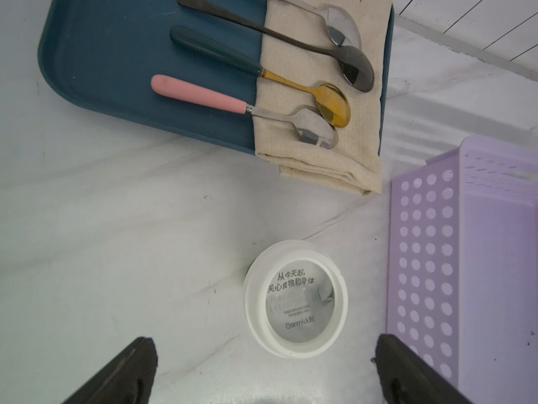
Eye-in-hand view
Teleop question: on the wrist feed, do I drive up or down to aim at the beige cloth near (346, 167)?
up

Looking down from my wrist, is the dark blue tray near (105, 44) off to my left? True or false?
True.

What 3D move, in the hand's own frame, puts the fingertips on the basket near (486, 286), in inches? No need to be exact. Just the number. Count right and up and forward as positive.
(+11, -5, +6)

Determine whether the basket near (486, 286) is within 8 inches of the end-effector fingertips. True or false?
False.

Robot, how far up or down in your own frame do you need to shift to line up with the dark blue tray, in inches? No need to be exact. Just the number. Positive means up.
+5

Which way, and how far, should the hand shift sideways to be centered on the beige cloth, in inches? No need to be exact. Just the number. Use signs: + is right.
+3

